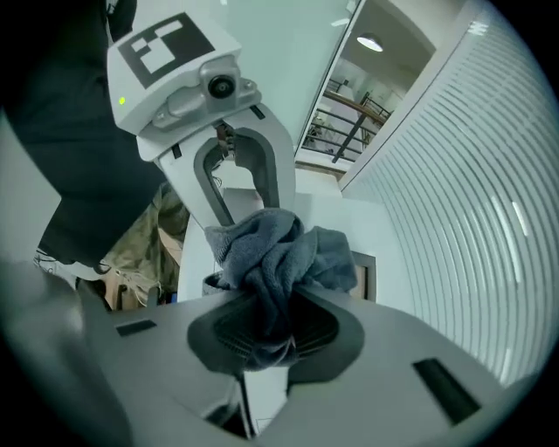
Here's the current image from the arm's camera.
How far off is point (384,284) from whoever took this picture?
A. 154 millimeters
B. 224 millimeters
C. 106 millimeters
A

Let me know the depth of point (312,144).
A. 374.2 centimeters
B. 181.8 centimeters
B

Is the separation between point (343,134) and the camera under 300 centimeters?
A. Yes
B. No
A

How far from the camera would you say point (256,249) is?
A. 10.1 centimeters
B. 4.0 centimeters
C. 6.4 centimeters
A

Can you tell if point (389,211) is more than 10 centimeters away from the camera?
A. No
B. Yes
B

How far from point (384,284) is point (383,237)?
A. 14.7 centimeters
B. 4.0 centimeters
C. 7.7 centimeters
C

